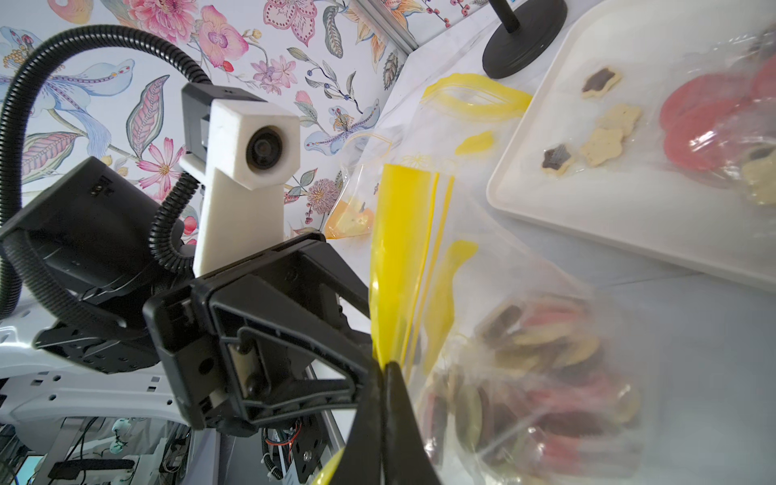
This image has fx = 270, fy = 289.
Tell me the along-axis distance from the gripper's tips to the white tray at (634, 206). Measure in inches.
5.0 inches more.
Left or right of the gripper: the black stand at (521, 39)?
That's right.
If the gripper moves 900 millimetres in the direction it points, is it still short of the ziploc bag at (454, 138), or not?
nope
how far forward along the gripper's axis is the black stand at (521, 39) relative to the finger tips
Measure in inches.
14.6 inches from the fingertips.
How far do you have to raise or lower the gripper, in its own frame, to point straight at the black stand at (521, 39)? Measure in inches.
It's 5.6 inches up.
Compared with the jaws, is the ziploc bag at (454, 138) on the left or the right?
Right, that's it.
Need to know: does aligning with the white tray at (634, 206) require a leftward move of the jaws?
nope
